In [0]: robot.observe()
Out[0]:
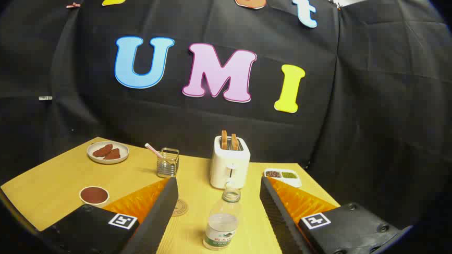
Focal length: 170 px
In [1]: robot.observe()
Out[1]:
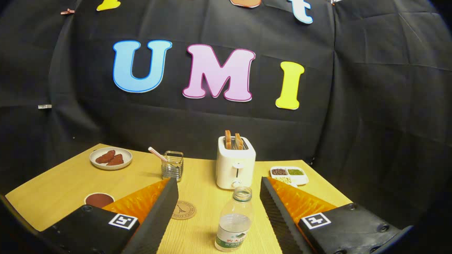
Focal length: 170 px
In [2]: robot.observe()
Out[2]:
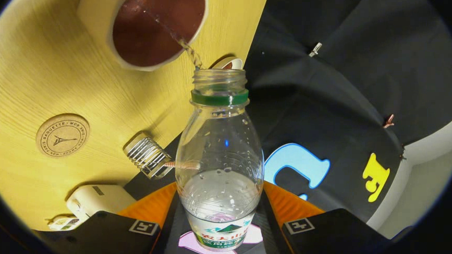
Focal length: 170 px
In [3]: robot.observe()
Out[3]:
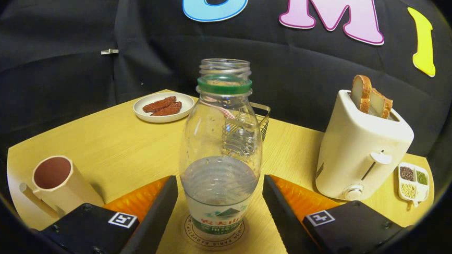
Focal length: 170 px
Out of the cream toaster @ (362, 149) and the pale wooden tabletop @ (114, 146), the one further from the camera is the pale wooden tabletop.
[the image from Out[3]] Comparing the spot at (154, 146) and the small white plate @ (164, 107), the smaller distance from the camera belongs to the spot at (154, 146).
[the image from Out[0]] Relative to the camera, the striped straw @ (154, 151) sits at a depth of 0.54 m.
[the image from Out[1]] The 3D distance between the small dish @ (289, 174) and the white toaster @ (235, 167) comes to 0.29 m.
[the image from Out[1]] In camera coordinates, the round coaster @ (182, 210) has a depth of 0.41 m.
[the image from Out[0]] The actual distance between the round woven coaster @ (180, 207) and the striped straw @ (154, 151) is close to 0.23 m.
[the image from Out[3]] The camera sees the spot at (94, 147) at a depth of 0.31 m.
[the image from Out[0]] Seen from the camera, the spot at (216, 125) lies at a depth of 0.82 m.
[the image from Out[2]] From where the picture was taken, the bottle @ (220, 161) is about 0.10 m away.
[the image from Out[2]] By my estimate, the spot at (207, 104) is 0.09 m from the camera.
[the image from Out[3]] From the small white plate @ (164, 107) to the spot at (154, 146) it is 0.20 m.
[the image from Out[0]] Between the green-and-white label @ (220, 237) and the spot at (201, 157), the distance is 0.62 m.
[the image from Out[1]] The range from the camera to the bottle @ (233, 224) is 0.23 m.
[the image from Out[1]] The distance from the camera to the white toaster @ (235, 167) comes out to 0.51 m.
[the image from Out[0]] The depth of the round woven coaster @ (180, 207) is 0.43 m.
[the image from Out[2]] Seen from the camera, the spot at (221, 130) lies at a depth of 0.10 m.
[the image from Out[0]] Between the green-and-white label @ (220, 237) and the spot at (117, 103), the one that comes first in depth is the green-and-white label @ (220, 237).
